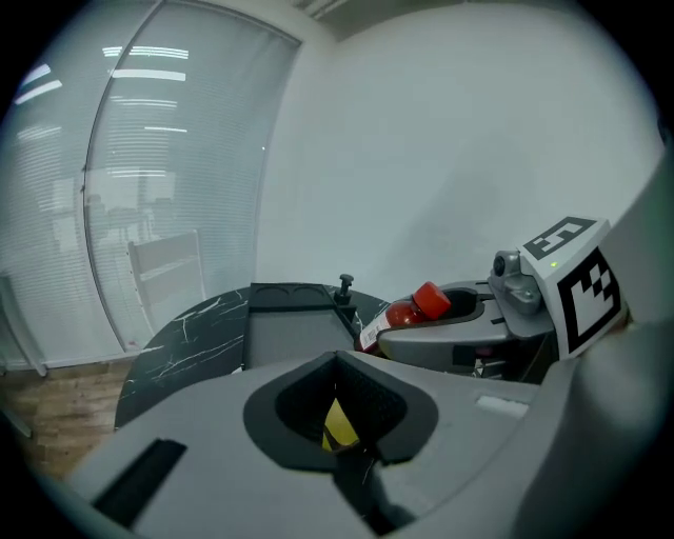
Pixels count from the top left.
> what depth is point <300, 345> at
10.2 inches
> what depth is point <480, 258> at
17.8 inches
> what depth is point <472, 288> at
5.1 inches
> what depth is point <268, 233> at
42.5 inches
